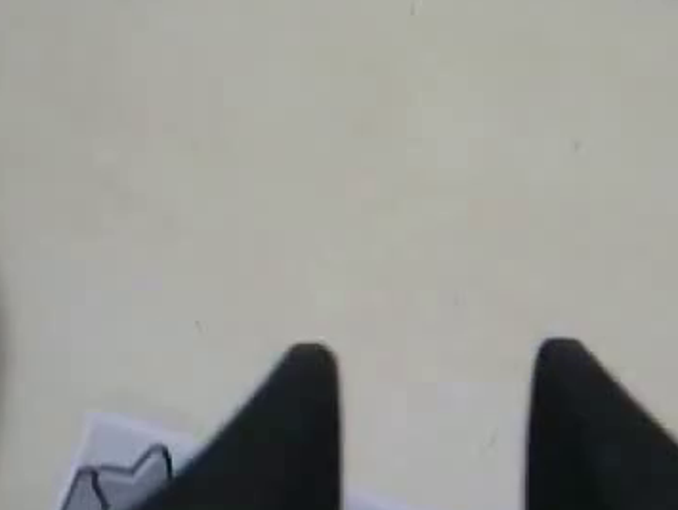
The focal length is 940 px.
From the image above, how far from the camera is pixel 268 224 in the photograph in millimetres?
389

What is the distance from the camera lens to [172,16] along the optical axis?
1.415 ft

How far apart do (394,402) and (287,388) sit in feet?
0.85

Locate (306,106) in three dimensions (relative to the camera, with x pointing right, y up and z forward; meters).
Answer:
(-0.014, 0.065, 0.410)

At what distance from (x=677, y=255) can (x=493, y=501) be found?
4.88 inches

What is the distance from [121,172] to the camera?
40.2 cm

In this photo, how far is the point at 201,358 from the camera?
369mm

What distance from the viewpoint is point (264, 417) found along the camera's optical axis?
9.6 centimetres

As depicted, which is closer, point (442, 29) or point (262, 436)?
point (262, 436)

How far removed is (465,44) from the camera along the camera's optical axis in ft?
1.37

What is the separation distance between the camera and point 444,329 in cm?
36.8

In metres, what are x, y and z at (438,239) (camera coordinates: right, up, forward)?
(0.041, 0.006, 0.382)

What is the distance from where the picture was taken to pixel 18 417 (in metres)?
0.36

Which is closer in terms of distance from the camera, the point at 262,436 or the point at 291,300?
the point at 262,436

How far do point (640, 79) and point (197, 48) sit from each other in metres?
0.20

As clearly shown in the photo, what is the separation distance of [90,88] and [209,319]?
0.400 feet

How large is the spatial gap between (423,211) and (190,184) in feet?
0.32

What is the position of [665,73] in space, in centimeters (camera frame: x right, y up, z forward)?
(14.5, 8.1, 40.7)

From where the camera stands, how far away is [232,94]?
0.41 m

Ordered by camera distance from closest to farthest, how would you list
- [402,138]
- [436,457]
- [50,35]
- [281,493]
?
[281,493]
[436,457]
[402,138]
[50,35]

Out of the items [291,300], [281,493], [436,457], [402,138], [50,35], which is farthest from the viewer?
[50,35]

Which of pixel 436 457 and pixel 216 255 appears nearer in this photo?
pixel 436 457

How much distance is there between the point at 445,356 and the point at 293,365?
0.26 m
